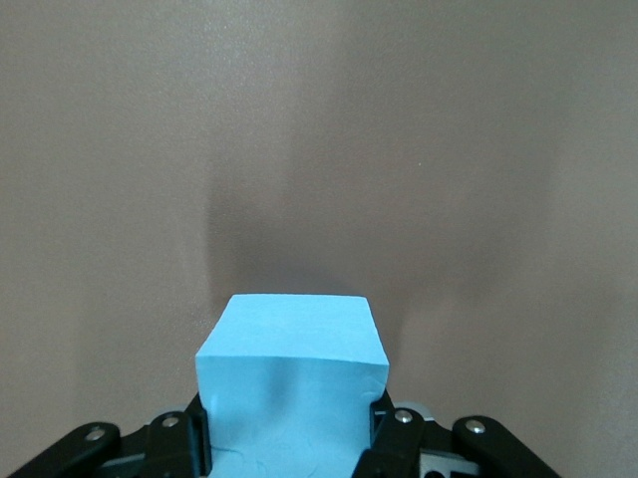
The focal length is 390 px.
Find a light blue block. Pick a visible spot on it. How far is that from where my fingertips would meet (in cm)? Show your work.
Where the fingertips would meet: at (296, 380), depth ~ 16.4 cm
Light blue block: at (291, 367), depth ~ 11.8 cm
Forward = object depth - fingertip depth = 11.8 - 16.4 = -4.6 cm
Right of the fingertips ~ 0.2 cm
Down from the fingertips ~ -2.1 cm
Distance = sqrt(forward**2 + right**2 + down**2) = sqrt((-4.6)**2 + 0.2**2 + (-2.1)**2) = 5.1 cm
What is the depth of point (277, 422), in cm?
12.1
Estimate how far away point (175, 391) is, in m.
0.18
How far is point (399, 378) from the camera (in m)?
0.19
